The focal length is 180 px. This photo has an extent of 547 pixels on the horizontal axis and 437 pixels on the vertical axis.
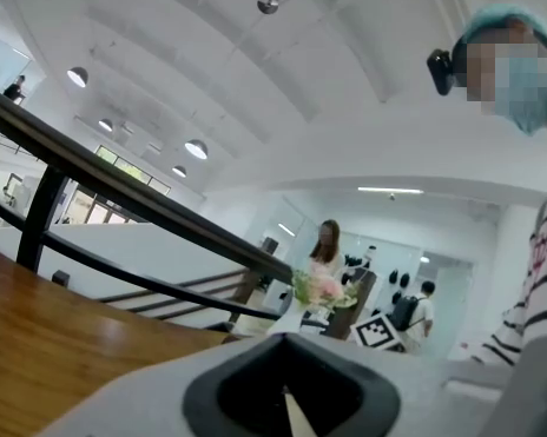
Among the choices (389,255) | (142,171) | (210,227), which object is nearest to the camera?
(210,227)

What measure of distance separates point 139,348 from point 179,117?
219.09 inches

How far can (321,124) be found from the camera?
3.153m

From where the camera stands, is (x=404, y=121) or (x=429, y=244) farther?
(x=429, y=244)

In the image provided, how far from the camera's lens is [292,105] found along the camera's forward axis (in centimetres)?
339.7

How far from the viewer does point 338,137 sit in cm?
254.5

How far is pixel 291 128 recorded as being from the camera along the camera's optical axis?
12.941 ft

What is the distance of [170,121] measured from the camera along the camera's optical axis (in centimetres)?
444.9

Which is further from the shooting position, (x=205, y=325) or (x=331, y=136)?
(x=331, y=136)

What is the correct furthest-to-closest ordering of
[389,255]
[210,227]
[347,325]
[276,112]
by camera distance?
[276,112]
[389,255]
[347,325]
[210,227]

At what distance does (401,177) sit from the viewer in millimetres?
1514

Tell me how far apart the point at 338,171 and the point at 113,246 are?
2676 millimetres

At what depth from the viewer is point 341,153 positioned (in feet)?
7.552

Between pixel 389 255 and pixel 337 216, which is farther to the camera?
pixel 337 216

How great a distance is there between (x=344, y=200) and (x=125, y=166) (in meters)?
7.030

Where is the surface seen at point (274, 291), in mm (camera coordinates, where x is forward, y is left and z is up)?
(3976, -12, -1730)

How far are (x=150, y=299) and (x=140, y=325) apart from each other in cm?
169.0

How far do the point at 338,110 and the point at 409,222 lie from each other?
253.0 centimetres

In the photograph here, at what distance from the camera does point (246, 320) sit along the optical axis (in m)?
2.690

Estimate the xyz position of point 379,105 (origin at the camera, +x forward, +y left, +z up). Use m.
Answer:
(2.291, -1.550, 1.761)

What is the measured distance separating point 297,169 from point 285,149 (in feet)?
3.103

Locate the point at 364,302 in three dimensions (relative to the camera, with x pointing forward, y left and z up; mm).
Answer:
(1286, -775, -686)

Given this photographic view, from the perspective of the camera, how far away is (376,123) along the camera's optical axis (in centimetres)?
213.6
